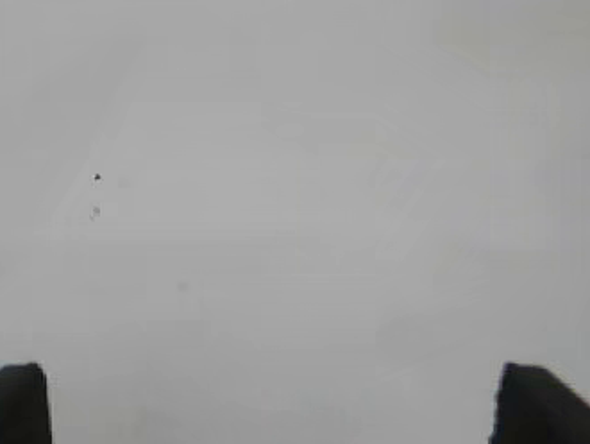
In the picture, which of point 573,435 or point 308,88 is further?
point 308,88

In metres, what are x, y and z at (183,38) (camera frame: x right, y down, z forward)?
(-0.059, -0.097, 0.489)

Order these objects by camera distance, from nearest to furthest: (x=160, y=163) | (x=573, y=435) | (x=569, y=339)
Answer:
1. (x=573, y=435)
2. (x=569, y=339)
3. (x=160, y=163)

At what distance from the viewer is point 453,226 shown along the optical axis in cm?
41.8

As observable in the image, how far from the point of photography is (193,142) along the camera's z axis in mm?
448

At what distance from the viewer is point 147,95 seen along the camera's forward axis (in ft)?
1.53

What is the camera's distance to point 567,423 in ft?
0.34

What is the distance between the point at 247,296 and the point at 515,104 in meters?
0.17

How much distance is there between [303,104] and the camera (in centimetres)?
46.1

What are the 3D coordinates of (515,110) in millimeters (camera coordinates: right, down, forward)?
(108, -55, 457)

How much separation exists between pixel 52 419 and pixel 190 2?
42.5cm

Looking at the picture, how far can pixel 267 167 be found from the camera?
439 millimetres

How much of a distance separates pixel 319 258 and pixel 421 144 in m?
0.08

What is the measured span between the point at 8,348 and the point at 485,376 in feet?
0.65

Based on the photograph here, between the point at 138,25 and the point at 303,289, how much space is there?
18.6cm

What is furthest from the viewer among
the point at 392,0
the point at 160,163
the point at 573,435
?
the point at 392,0

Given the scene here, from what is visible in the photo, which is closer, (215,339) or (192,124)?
(215,339)

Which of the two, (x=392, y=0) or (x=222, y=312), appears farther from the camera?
(x=392, y=0)

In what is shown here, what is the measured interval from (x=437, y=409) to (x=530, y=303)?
2.53 inches

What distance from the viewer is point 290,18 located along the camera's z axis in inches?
19.56

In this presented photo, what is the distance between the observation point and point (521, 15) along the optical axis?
49.5 centimetres

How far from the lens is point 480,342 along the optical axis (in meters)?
0.38

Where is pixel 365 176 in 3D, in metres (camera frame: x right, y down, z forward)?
(0.033, -0.021, 0.435)
